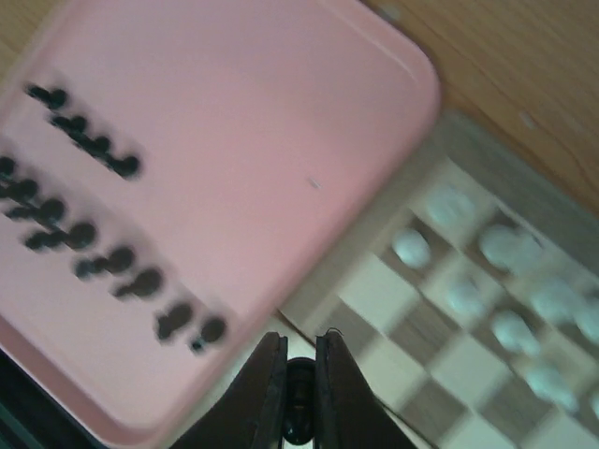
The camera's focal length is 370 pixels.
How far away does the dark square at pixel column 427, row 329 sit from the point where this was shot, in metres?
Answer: 0.194 m
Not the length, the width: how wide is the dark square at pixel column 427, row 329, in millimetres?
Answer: 28 mm
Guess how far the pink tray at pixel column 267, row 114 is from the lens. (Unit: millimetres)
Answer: 223 mm
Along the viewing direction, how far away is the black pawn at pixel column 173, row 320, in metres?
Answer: 0.219 m
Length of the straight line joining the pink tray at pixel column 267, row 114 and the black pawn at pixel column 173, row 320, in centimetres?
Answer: 13.6 cm
